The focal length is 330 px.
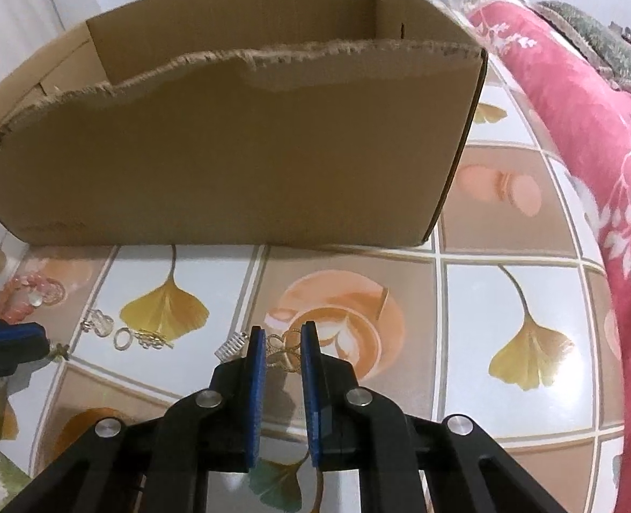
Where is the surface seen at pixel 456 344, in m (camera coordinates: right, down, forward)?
(0.069, 0.042, 0.144)

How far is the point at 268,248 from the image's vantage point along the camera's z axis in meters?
0.18

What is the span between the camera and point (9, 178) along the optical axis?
0.395ft

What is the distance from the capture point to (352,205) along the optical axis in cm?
15.0

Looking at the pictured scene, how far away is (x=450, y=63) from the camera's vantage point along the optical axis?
3.50 inches

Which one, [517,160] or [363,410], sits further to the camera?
[517,160]

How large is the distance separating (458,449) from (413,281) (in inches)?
4.36

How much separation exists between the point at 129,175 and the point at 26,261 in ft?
0.48

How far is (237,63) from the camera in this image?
90 millimetres

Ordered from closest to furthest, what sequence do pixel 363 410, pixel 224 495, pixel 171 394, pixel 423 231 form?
pixel 363 410 → pixel 224 495 → pixel 171 394 → pixel 423 231

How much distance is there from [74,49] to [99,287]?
246mm

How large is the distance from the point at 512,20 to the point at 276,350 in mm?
589

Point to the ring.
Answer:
(122, 340)

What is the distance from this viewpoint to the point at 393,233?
0.17 m

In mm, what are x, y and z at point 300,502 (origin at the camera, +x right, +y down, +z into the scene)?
(-3, 101, 108)

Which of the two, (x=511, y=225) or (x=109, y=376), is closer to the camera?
(x=109, y=376)

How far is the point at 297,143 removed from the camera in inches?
4.71

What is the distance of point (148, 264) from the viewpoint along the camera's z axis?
174mm
